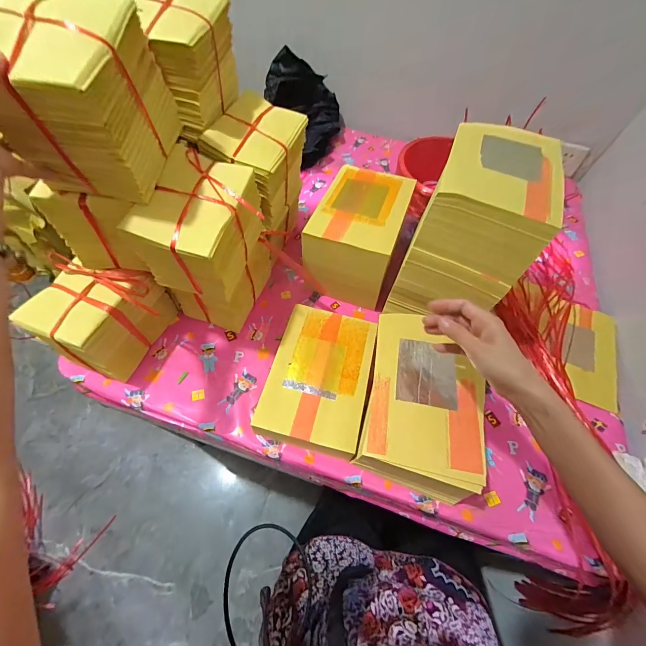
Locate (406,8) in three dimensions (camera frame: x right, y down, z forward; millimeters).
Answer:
(252, -952, 941)

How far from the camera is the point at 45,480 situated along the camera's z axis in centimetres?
108.2

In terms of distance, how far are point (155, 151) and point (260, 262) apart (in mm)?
247

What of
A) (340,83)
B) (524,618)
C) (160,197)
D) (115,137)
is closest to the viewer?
(115,137)

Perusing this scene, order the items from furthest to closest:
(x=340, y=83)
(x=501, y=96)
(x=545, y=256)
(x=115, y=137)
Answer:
(x=340, y=83) → (x=501, y=96) → (x=545, y=256) → (x=115, y=137)

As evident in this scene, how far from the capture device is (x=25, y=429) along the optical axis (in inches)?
45.03

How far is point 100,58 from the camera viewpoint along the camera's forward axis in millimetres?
291

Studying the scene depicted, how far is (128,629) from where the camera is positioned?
2.980ft

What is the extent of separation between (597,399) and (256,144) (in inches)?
29.95

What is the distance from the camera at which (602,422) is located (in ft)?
1.72

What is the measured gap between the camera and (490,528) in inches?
17.76

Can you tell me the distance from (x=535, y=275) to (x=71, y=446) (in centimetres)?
159.7

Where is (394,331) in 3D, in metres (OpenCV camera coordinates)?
(0.117, 0.014, 0.508)

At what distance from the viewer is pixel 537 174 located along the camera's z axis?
18.05 inches

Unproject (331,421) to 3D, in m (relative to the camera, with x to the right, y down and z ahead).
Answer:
(0.013, 0.151, 0.479)

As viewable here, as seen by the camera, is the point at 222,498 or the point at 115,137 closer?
the point at 115,137

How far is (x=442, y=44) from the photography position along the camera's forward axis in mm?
905

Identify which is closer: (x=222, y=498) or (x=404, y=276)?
(x=404, y=276)

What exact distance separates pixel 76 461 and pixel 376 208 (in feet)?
4.41

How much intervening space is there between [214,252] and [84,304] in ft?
0.78

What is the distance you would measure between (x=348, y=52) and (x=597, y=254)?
1.07 m

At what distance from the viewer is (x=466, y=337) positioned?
1.183 feet

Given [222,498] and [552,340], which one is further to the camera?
[222,498]
